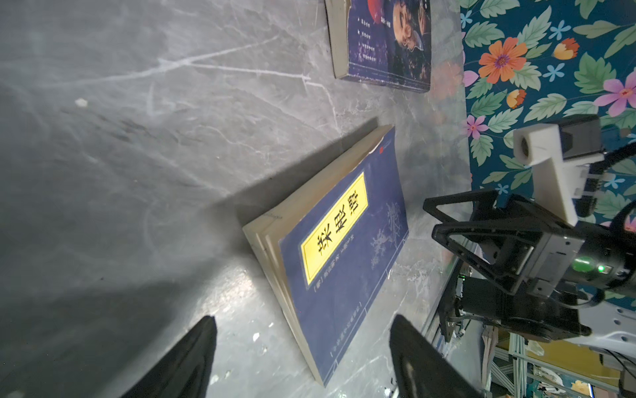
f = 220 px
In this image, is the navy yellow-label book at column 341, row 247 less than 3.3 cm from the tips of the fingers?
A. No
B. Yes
A
